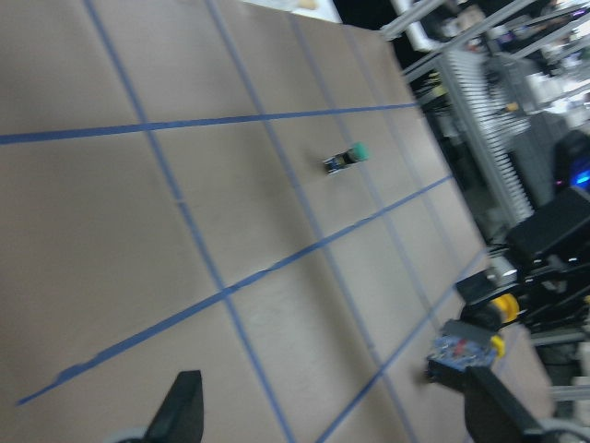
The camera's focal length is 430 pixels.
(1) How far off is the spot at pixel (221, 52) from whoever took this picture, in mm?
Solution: About 620 mm.
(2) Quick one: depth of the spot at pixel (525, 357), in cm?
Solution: It's roughly 89.0 cm from the lens.
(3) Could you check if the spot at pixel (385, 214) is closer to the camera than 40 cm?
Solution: no
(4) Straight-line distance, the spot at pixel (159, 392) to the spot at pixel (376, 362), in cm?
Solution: They're about 32.3 cm apart.
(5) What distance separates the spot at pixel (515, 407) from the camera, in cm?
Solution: Depth: 11.7 cm.
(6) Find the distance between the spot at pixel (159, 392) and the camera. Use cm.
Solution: About 43.6 cm from the camera.
